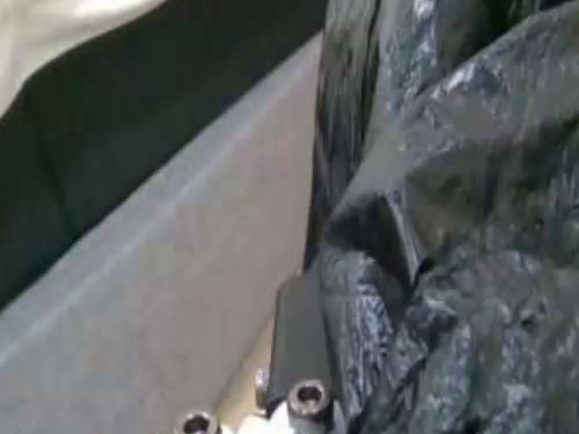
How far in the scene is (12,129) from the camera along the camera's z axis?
0.42 m

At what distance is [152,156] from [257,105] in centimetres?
13.8

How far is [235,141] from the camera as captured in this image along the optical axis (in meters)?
0.58

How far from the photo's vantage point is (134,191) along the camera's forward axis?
0.52 m

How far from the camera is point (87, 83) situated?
46.1cm

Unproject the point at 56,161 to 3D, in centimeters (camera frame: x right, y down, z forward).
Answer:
(-18.2, -3.2, 44.9)

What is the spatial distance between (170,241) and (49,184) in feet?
0.35

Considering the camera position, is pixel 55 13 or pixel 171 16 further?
pixel 171 16

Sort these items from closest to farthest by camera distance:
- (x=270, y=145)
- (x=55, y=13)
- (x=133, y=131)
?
(x=55, y=13), (x=133, y=131), (x=270, y=145)

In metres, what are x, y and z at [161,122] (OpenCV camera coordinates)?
(-0.117, -0.065, 0.528)

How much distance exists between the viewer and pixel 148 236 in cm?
48.9

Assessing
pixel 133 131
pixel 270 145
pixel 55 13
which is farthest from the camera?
pixel 270 145

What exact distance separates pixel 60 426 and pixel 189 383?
0.13m

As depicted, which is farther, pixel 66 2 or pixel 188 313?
pixel 188 313

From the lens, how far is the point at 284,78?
663mm

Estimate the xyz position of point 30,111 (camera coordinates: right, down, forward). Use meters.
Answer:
(-0.192, -0.058, 0.428)

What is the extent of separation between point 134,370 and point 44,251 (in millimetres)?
106

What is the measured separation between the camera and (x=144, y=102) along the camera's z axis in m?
0.51

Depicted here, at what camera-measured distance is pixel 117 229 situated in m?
0.48

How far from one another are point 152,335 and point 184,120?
158 millimetres

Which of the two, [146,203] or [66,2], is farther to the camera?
[146,203]

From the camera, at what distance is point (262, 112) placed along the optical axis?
0.62 meters

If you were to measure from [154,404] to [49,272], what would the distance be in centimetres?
12.9
